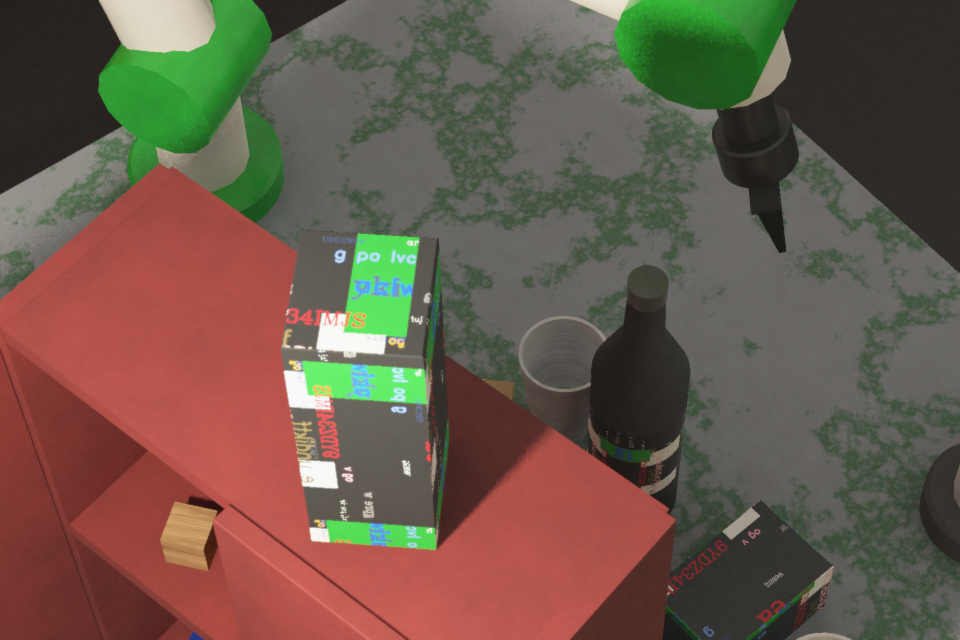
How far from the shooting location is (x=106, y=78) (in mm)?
1843

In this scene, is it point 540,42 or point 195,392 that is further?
point 540,42

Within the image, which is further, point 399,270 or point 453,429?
point 453,429

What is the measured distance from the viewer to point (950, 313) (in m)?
1.918

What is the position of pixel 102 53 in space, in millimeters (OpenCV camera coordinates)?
(-510, -360, 2937)

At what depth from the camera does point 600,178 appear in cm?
201.1

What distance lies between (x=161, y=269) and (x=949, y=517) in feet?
2.423

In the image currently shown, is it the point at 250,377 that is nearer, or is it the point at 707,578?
the point at 250,377

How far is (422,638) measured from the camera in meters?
1.194

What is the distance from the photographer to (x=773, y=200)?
1637 millimetres

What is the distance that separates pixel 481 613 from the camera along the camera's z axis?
3.945 feet

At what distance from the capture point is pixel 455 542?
122.8 centimetres

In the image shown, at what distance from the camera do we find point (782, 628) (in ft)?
5.621

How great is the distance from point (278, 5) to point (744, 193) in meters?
1.157

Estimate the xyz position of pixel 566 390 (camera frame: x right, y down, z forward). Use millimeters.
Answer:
(70, 57, 1760)

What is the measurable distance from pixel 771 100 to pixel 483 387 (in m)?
0.438

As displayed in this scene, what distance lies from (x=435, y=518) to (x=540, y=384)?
0.567 meters
